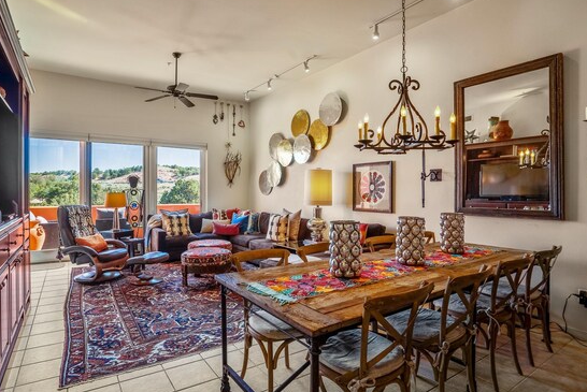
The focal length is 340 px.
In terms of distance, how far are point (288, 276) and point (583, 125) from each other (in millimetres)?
2803

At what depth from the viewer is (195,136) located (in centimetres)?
701

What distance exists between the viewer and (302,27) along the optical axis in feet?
13.4

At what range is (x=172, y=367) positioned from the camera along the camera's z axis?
2.40 meters

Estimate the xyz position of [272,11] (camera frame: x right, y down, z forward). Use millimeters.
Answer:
(-235, -2026, 3686)

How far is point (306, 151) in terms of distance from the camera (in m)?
5.83

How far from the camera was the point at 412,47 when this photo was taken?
13.8ft

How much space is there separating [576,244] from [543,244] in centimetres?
24

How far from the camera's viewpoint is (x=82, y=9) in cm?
352

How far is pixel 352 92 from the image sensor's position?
16.5ft

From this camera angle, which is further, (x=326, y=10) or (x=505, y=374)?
(x=326, y=10)

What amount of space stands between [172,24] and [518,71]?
3672 mm

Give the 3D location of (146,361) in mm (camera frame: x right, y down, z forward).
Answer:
(-1102, 1240, 2473)

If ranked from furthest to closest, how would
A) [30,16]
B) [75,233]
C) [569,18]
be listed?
1. [75,233]
2. [30,16]
3. [569,18]

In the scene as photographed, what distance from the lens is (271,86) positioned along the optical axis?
21.1ft

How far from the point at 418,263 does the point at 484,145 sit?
190 cm

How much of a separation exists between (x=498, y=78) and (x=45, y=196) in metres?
6.89

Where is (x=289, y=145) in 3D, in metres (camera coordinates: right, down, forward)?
(-0.08, -0.94, 6.29)

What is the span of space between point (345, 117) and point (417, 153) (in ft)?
4.58

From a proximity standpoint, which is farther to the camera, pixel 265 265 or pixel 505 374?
pixel 265 265

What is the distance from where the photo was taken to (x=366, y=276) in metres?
2.04

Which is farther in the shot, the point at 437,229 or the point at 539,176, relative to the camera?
the point at 437,229

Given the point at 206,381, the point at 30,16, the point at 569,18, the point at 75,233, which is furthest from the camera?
the point at 75,233
